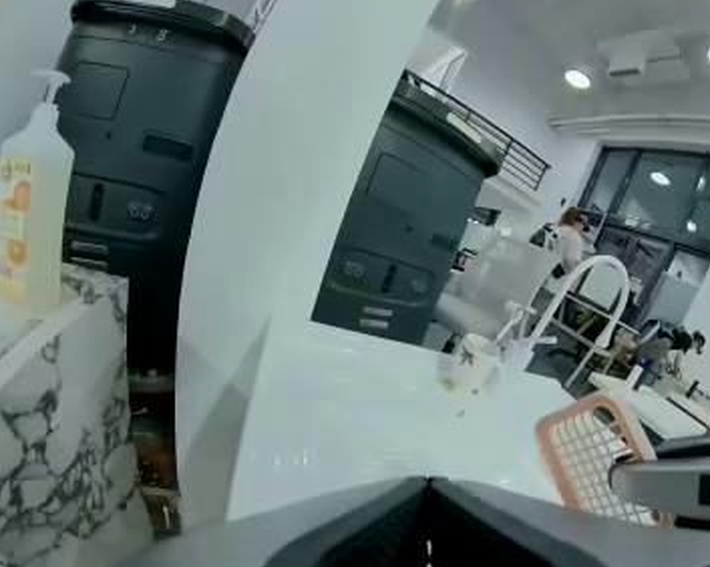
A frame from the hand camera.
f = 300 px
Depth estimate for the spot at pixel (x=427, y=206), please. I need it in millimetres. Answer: The depth is 851 millimetres.
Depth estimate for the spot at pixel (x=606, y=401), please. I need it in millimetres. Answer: The depth is 154 millimetres.
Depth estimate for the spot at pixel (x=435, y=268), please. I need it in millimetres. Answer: The depth is 949 millimetres.
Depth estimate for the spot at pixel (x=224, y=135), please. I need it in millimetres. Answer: The depth is 420 millimetres.
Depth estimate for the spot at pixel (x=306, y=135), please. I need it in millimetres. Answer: The depth is 437 millimetres.
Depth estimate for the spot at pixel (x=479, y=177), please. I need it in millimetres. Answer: The depth is 889 millimetres.
